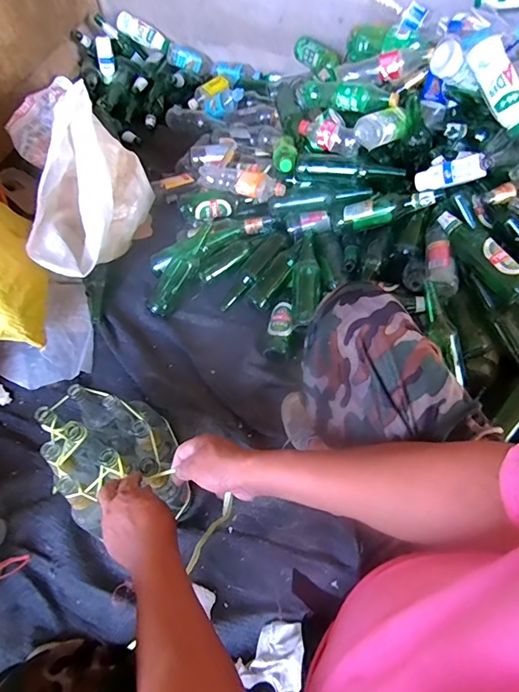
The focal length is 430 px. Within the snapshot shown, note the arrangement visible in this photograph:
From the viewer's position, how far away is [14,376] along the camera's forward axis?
1022 millimetres

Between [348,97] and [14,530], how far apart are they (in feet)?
3.983

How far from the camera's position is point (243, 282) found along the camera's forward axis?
1088 mm

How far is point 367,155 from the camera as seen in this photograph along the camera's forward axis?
103.8cm

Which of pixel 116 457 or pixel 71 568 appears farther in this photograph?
pixel 71 568

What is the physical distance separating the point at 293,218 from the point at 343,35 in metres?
0.644

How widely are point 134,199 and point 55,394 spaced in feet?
1.750

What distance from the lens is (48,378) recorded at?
39.74 inches

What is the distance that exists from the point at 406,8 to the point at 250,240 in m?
0.701

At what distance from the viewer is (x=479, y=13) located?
1.026m

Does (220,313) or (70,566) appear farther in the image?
(220,313)

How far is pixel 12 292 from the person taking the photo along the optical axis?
2.979ft

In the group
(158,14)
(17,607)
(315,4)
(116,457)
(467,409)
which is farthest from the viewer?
(158,14)

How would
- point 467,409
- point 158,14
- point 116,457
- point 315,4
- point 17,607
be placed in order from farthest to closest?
point 158,14 > point 315,4 > point 17,607 > point 116,457 > point 467,409

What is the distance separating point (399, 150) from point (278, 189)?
304 millimetres

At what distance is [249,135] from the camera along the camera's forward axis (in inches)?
50.83

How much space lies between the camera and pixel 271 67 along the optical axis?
4.736ft

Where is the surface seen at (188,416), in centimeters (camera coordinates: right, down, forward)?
(-15.3, 15.3, 92.3)

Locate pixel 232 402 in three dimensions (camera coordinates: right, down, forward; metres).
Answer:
(-0.062, 0.128, 0.968)

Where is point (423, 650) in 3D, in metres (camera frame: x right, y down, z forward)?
(0.101, 0.188, 0.262)

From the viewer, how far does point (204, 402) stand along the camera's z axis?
3.122 ft

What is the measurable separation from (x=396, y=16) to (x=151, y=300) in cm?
97.2

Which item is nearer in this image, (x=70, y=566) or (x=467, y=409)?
(x=467, y=409)
